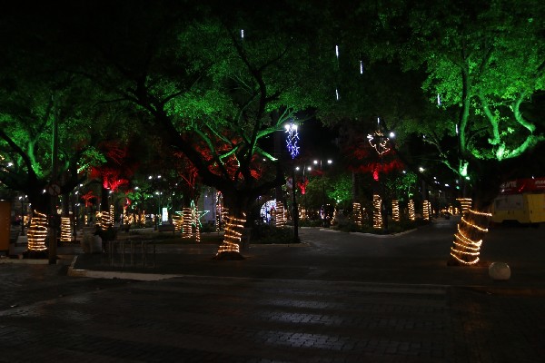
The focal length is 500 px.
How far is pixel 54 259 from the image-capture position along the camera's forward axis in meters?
22.8

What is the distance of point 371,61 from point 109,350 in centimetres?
1393

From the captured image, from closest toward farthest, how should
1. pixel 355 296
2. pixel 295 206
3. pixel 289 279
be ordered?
pixel 355 296
pixel 289 279
pixel 295 206

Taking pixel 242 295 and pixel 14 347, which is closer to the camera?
pixel 14 347

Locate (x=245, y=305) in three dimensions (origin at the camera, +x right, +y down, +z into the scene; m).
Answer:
(-0.59, 2.72, 10.98)

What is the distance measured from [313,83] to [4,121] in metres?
14.7

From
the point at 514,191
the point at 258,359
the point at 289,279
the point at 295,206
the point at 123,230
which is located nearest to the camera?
the point at 258,359

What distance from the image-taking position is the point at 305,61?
20359 millimetres

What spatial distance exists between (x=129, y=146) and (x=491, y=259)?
26924 millimetres

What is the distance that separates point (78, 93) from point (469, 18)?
16.5m

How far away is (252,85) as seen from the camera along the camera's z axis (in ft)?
75.8

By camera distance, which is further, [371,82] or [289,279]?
[371,82]

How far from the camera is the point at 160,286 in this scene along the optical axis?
1433 centimetres

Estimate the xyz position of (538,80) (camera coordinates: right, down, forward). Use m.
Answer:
(8.60, -3.28, 16.17)

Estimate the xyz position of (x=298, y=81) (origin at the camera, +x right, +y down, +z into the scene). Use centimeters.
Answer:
(111, -431, 2147)

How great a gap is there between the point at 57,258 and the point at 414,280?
1779cm

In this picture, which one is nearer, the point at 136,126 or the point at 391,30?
the point at 391,30

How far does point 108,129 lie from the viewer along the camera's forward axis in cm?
2805

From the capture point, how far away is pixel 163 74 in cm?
1923

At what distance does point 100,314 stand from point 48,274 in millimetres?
9520

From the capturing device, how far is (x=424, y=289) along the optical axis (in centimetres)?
1267

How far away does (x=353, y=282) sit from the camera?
46.3 feet

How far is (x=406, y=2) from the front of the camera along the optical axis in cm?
1488
